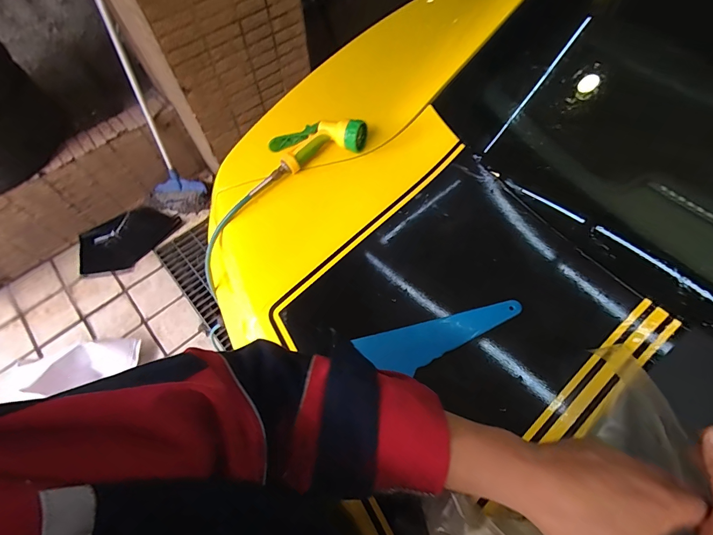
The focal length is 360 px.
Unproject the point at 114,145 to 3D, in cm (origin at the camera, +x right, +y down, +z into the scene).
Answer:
(-123.4, -62.1, 182.5)

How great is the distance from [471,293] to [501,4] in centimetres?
78.6

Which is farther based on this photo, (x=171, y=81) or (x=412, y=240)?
(x=171, y=81)

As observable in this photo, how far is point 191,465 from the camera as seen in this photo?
0.23 m

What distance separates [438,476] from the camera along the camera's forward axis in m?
0.28

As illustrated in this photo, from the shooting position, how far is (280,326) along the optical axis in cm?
58.2

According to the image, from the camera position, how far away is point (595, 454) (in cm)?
28.7

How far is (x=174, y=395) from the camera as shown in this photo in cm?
22.8

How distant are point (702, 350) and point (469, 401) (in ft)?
1.75

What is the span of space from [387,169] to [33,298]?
223.1 cm

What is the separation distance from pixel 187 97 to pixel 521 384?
5.199 ft

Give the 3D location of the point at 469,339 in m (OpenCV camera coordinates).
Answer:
(0.166, 0.107, 0.528)

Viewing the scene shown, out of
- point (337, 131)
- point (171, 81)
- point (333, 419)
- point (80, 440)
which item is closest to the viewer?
point (80, 440)

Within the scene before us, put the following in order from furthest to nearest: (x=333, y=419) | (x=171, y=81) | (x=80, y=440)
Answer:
(x=171, y=81) → (x=333, y=419) → (x=80, y=440)

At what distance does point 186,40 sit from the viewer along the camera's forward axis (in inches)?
51.27

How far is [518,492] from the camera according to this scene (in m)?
0.27

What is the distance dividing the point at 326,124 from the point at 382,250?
0.954 feet

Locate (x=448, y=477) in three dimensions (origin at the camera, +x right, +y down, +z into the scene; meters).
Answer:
(0.073, 0.166, 0.284)

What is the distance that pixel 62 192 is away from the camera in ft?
6.15

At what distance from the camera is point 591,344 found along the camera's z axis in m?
0.51

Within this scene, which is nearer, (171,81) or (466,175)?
(466,175)

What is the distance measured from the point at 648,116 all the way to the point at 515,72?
11.84 inches
